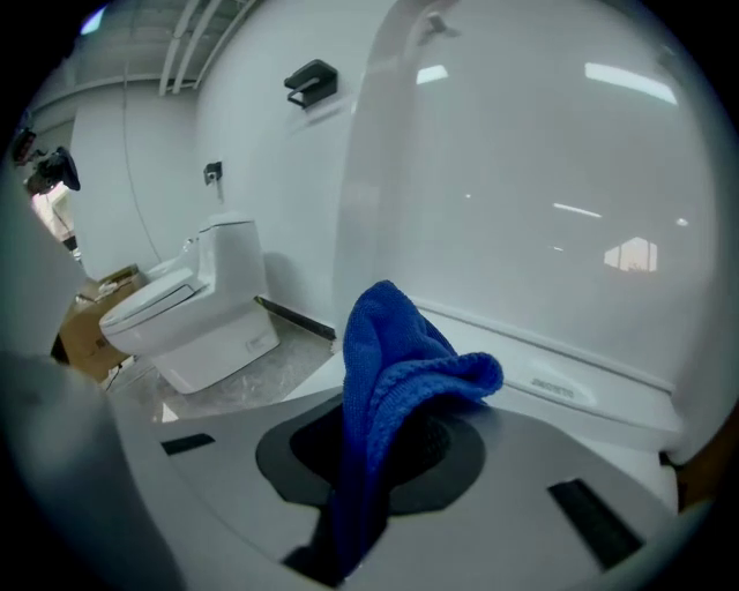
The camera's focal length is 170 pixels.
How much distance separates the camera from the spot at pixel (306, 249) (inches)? 29.3 in.
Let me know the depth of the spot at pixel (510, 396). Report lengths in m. 0.112 m.
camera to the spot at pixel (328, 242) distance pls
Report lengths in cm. 66.4 cm.
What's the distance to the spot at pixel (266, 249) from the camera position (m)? 0.933 m.
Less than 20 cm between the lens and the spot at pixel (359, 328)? Yes.
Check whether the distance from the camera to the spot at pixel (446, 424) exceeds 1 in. Yes.
